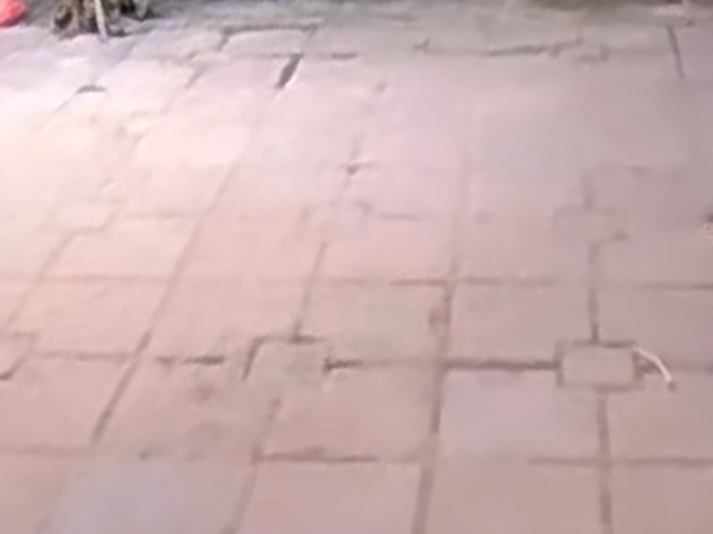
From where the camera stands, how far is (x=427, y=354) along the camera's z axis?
175.6 cm

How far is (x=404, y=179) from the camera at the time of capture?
230.0 centimetres

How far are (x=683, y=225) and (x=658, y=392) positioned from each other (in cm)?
52.9

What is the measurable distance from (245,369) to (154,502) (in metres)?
0.277

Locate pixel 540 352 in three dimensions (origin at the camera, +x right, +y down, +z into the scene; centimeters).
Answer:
(24.9, 11.5, 174.3)

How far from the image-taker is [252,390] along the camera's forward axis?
1705 mm

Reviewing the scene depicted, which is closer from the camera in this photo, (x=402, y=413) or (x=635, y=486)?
(x=635, y=486)

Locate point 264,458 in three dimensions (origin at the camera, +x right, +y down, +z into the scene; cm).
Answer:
(-10.7, 22.6, 157.7)

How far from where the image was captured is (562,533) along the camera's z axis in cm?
140.7

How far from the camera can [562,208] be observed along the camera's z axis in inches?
85.01

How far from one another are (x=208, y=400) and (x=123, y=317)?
10.29 inches

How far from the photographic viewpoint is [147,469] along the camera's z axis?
1579 millimetres

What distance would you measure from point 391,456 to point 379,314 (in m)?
0.334

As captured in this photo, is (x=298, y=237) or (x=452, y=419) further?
(x=298, y=237)

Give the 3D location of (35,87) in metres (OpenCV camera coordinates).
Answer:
(-0.677, -0.384, 2.823)

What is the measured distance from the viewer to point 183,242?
2068 millimetres

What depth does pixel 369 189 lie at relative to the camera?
226.4 cm

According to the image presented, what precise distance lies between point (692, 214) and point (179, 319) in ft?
2.844

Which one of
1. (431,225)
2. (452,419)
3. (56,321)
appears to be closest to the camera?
(452,419)

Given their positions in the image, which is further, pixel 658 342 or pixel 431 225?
pixel 431 225

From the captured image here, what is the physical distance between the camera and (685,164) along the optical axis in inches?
88.94

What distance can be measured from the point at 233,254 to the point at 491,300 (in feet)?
1.331

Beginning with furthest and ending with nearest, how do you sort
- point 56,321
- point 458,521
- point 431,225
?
point 431,225, point 56,321, point 458,521
